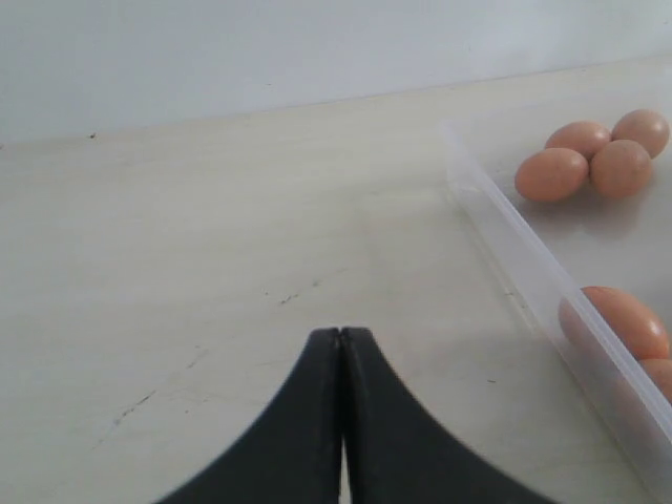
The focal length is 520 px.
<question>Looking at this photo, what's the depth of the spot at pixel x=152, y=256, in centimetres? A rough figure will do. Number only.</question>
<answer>42</answer>
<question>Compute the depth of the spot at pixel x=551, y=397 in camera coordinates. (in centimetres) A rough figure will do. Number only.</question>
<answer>28</answer>
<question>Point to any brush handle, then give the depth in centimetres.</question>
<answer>Not visible</answer>
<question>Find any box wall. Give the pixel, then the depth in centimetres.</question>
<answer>x=525, y=284, 34cm</answer>
